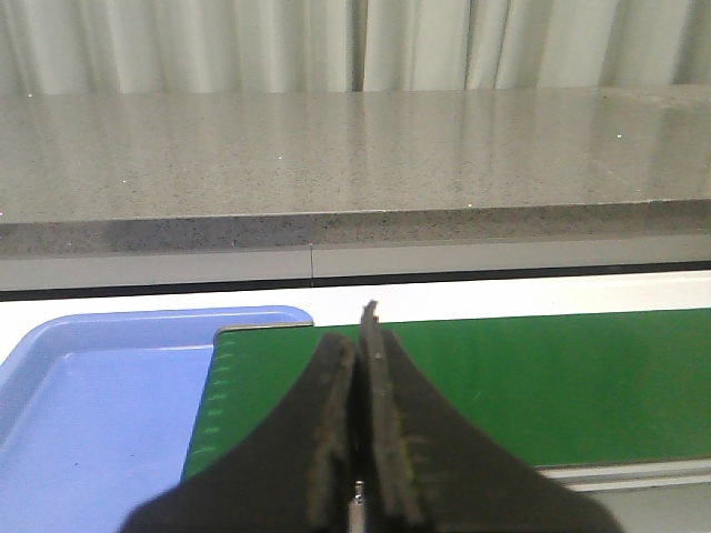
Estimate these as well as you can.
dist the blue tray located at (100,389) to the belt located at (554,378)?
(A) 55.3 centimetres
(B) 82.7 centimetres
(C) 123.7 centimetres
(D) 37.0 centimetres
(D)
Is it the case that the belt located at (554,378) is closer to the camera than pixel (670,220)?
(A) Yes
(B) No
(A)
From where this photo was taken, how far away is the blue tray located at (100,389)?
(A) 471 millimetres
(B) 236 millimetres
(A)
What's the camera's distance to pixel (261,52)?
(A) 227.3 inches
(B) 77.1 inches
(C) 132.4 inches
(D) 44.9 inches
(D)
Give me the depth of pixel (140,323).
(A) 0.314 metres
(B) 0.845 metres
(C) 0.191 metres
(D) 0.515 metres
(D)
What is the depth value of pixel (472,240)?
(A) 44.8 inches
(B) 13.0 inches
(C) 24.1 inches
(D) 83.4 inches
(C)
